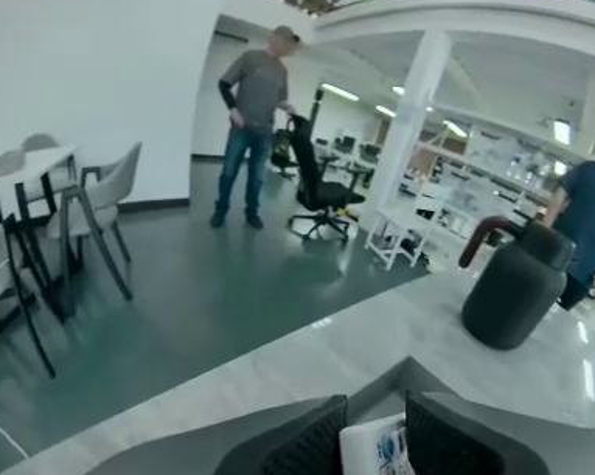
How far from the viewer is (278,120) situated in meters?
5.066

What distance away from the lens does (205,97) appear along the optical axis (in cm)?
412.1

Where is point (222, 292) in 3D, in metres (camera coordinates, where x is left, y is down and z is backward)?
(0.475, 0.331, -1.481)

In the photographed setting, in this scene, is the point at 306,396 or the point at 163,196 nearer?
the point at 306,396

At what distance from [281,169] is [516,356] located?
527.2cm

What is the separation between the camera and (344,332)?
302 mm

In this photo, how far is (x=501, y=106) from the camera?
10.271 feet

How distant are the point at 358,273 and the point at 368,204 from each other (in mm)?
1164

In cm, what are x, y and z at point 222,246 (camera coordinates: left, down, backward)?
(61.1, 6.1, -198.7)

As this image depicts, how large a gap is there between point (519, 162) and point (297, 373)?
229.0cm

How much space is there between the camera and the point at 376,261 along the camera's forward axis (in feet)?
7.165

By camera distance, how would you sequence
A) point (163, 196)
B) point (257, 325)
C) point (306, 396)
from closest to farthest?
point (306, 396), point (257, 325), point (163, 196)

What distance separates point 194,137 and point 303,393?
5059 mm

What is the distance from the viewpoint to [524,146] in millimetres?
1393

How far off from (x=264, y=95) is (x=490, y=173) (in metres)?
2.018

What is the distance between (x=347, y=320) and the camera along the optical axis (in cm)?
32.7

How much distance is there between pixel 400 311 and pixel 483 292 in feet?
0.494

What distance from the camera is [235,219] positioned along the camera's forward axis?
2.486m

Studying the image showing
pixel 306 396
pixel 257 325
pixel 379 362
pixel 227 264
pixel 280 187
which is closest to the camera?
pixel 306 396

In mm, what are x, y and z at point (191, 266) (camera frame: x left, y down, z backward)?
(747, 183, -1675)

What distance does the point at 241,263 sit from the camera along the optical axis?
5.920 feet

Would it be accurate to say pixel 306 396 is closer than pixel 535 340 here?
Yes
